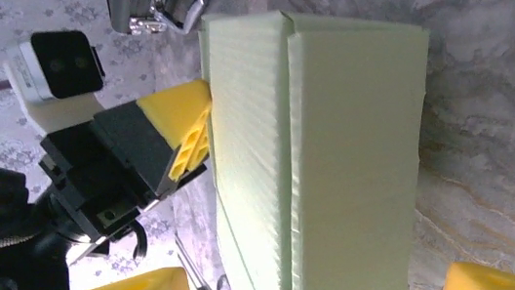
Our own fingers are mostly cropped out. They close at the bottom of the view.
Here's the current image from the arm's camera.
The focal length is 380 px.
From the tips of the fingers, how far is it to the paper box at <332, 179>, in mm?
26 millimeters

